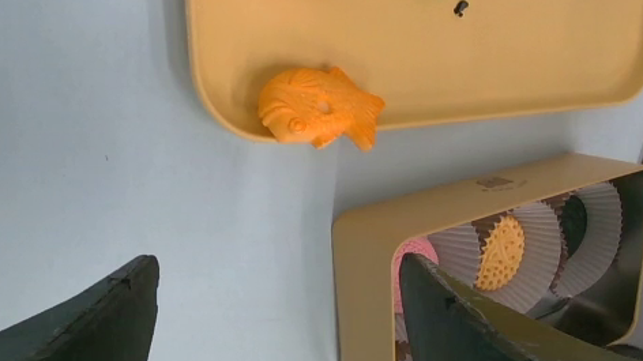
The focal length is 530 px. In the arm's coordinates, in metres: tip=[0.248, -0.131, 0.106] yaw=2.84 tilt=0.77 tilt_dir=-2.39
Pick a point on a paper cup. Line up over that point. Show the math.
Paper cup: pixel (596, 254)
Spot straight below the gripper: (184, 197)
Gap right in the image ≈ 0.261 m
Gap up in the image ≈ -0.061 m
Image right, in the arm's axes = (cos(yaw), sin(yaw)) = (cos(2.84), sin(2.84)) = (-0.955, 0.297)
Image up, in the arm's axes = (-sin(yaw), cos(yaw)) = (-0.297, -0.955)
Move = gap right * image right + gap up * image up = 0.261 * (-0.955, 0.297) + (-0.061) * (-0.297, -0.955) = (-0.231, 0.136) m
New position = tip + move = (0.248, -0.131) + (-0.231, 0.136) = (0.017, 0.005) m
Distance to move = sqrt((-0.231)^2 + 0.136^2) = 0.268 m
Lined up before moving (within 0.02 m)? 0.268 >= 0.02, so no
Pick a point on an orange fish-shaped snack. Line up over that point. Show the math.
Orange fish-shaped snack: pixel (314, 106)
Spot straight below the gripper: (184, 197)
Gap right in the image ≈ 0.050 m
Gap up in the image ≈ 0.039 m
Image right, in the arm's axes = (cos(yaw), sin(yaw)) = (cos(2.84), sin(2.84)) = (-0.955, 0.297)
Image up, in the arm's axes = (-sin(yaw), cos(yaw)) = (-0.297, -0.955)
Move = gap right * image right + gap up * image up = 0.050 * (-0.955, 0.297) + 0.039 * (-0.297, -0.955) = (-0.059, -0.022) m
New position = tip + move = (0.248, -0.131) + (-0.059, -0.022) = (0.189, -0.153) m
Distance to move = sqrt((-0.059)^2 + (-0.022)^2) = 0.063 m
Lined up before moving (within 0.02 m)? 0.063 >= 0.02, so no
